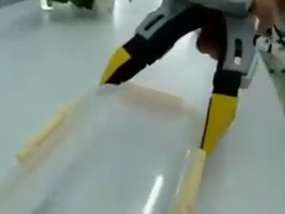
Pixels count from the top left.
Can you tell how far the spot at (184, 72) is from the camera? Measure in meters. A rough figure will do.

The z-distance from the camera to the spot at (184, 72) is 0.44 m.

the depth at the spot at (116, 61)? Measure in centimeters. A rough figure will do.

From where the picture was taken, the spot at (116, 61) is about 23 cm away.

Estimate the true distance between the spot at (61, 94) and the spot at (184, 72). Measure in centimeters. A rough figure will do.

The actual distance between the spot at (61, 94) and the spot at (184, 72) is close to 23 cm.

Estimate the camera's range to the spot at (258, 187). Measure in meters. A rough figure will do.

From where the picture was taken, the spot at (258, 187) is about 0.23 m away.

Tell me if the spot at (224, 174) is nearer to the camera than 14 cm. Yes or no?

No.

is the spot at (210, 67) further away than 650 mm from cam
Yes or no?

No.

